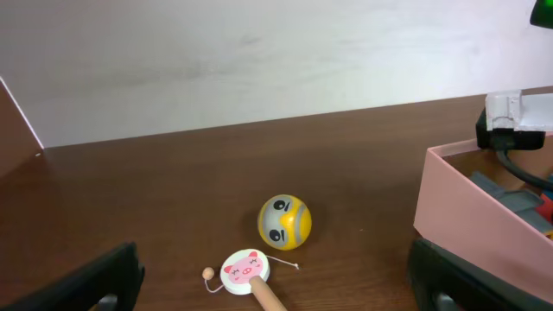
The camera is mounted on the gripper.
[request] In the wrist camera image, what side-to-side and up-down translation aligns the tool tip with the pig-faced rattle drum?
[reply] Left 3.2 cm; down 15.4 cm.
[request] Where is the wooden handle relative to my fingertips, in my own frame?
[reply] Left 1.4 cm; down 15.3 cm; forward 10.2 cm.
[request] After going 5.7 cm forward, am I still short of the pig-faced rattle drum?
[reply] Yep.
